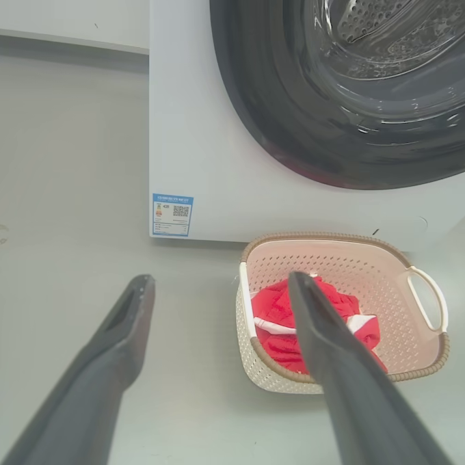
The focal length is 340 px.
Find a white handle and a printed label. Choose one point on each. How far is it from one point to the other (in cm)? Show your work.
White handle: at (417, 271), depth ≈ 52.4 cm
Printed label: at (171, 206), depth ≈ 56.4 cm
Gap in the image plane ≈ 40.7 cm
Depth gap = 56.4 - 52.4 = 4.0 cm
Distance = √(gap in the image plane² + depth gap²) = √(40.7² + 4.0²) = 40.9 cm
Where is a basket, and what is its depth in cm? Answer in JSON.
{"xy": [356, 262], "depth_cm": 58.9}
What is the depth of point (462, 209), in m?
0.611
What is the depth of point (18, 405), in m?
0.457
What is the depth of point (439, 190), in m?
0.566
